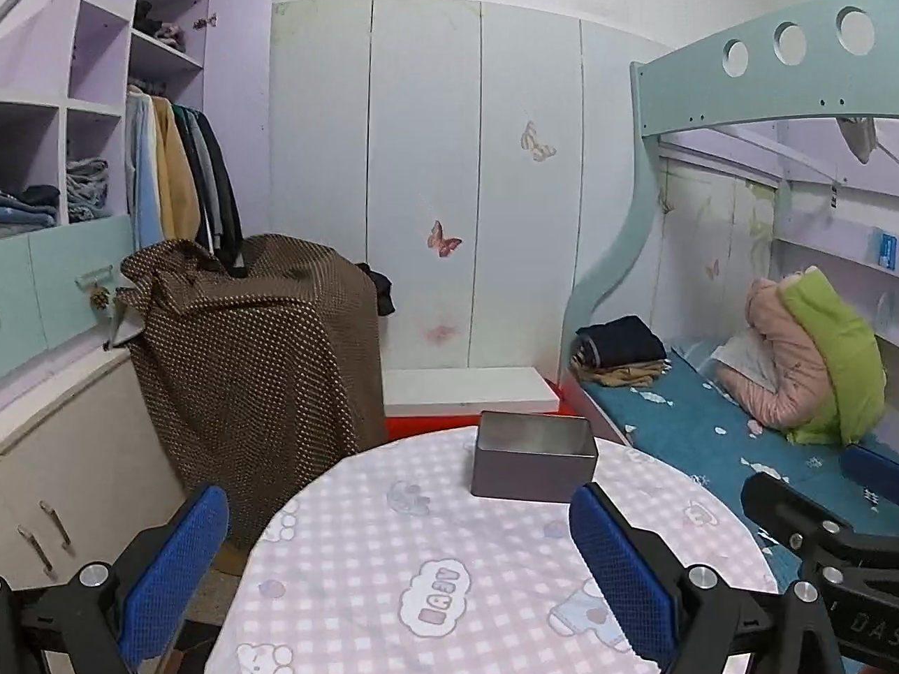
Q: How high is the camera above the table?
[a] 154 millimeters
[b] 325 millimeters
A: [b]
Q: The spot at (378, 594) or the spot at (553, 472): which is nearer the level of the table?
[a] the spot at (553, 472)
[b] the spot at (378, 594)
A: [b]
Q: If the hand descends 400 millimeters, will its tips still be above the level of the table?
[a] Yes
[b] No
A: [b]
